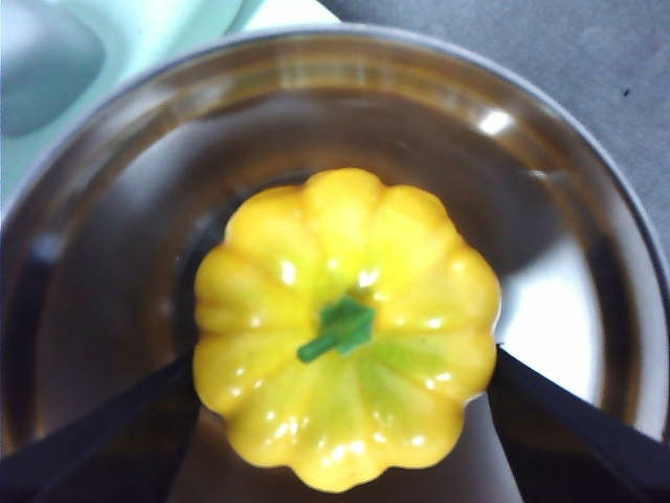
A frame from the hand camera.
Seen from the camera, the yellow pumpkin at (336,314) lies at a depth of 3.7 inches.
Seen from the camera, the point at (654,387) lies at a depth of 4.1 inches.
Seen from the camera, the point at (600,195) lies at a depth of 4.0 inches.
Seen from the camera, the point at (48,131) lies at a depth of 5.3 inches.
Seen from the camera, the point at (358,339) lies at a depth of 3.7 inches.
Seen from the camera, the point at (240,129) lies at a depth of 4.5 inches.
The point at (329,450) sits 3.5 inches from the camera.
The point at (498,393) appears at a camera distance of 4.3 inches.
